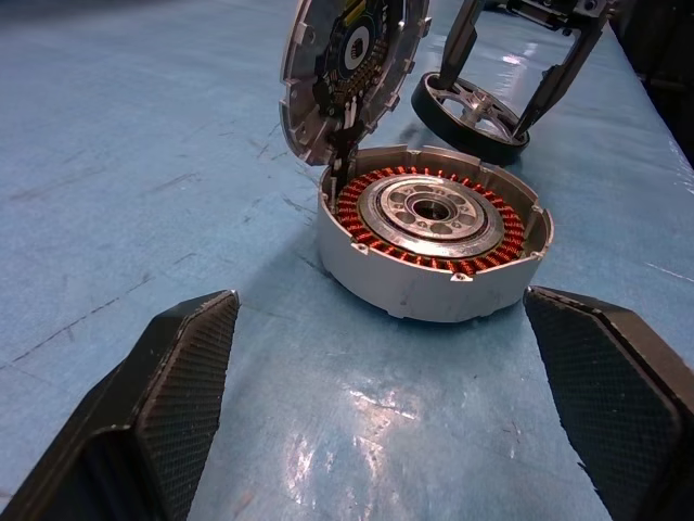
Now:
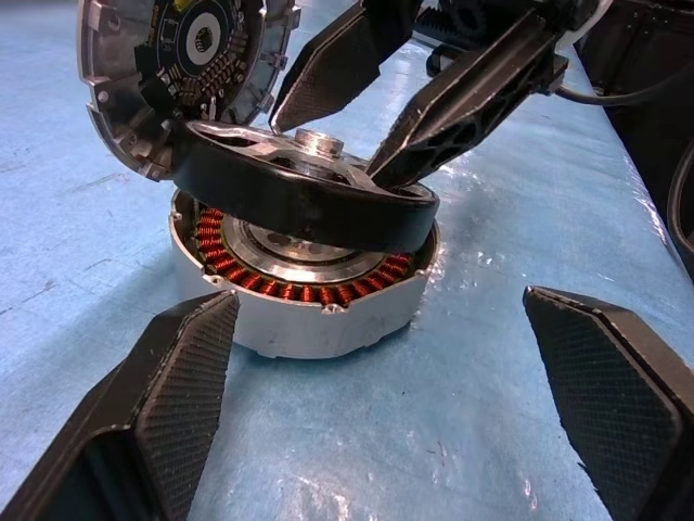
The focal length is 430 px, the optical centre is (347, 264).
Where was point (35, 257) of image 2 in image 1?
[130, 252]
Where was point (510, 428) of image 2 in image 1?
hidden
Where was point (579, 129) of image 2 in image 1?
[626, 119]
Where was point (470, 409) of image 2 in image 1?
[539, 393]
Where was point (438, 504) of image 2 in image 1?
[517, 477]
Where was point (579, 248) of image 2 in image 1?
[633, 240]
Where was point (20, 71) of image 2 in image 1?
[89, 78]
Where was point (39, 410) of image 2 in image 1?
hidden
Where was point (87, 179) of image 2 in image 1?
[163, 179]
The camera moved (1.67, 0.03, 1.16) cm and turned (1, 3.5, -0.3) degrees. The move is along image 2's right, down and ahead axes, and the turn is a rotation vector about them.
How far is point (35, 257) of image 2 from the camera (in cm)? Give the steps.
Same point in image 1: (130, 252)
Lens distortion: small
Without the rotation = (130, 252) rotated by (-1, -3.5, 0.3) degrees = (96, 258)
Shift in x = 96 - 35 = 61 px
Pixels from centre = 96 - 347 = -251 px
Depth = (focal length × move right - pixels from centre × move ahead) / shift = (430 × 1.67 - (-251) × 1.16) / 61 = (718.1 - (-291.16)) / 61 = 1009.26 / 61 = 16.5 cm
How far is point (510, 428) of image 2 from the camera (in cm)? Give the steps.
Same point in image 1: hidden, so can't triangulate
Estimated depth ≈ 13.2 cm
